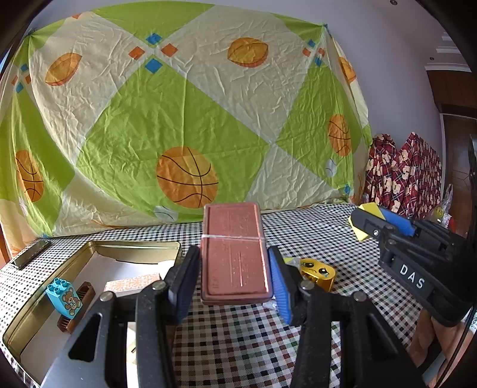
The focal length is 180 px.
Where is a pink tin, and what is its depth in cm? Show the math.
Position in the image: (235, 254)
Endpoints: (201, 254), (267, 253)
Apparent span = √((267 - 201)² + (254 - 253)²) = 66 px
Physical span ≈ 4.2 cm
Depth = focal length × physical span / apparent span = 180 × 4.2 / 66 = 11.5 cm
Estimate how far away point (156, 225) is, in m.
0.480
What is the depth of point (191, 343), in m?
0.152
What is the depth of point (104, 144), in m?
0.346
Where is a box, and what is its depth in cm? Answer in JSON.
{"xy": [89, 254], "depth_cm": 25.9}
